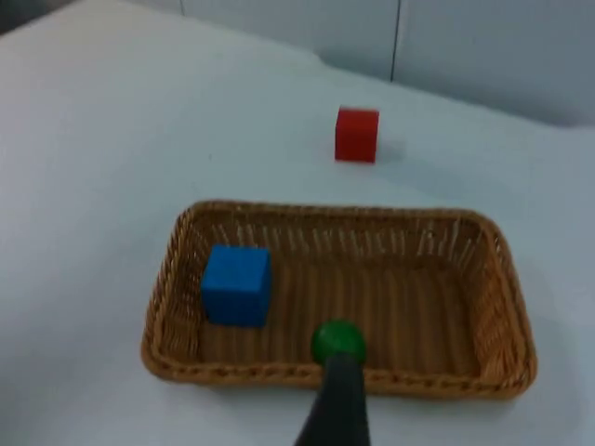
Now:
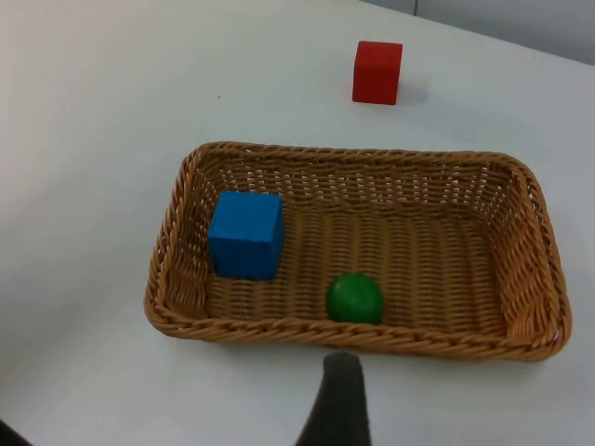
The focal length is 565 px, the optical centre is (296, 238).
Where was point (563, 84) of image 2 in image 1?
[528, 144]
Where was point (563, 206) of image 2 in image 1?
[530, 257]
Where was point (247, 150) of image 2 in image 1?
[238, 207]
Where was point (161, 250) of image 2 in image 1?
[156, 300]
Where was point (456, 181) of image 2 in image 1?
[430, 235]
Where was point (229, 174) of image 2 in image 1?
[220, 229]
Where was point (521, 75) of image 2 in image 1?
[489, 137]
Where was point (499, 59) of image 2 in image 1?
[469, 122]
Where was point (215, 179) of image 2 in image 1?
[207, 234]
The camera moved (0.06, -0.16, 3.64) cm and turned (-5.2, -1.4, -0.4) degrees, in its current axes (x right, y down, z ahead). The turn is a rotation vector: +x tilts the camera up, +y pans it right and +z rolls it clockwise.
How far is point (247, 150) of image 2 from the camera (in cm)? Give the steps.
In image 1: (238, 207)
Lens distortion: small
Corrected for the turn = (238, 207) rotated by (5.2, 1.4, 0.4) degrees = (252, 155)
Parallax in x = 252 - 247 = 5 px, too small to triangulate
Depth: about 50.0 cm
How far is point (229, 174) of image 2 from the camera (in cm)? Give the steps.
In image 1: (220, 229)
Lens distortion: small
Corrected for the turn = (220, 229) rotated by (5.2, 1.4, 0.4) degrees = (234, 177)
Parallax in x = 234 - 229 = 5 px, too small to triangulate
Depth: about 51.2 cm
